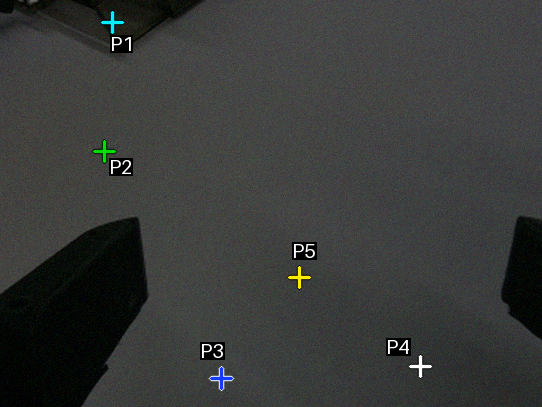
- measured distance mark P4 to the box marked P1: 27.3 cm
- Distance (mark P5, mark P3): 4.3 cm
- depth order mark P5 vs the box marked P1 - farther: the box marked P1
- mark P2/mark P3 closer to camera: mark P3
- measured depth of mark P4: 11.2 cm
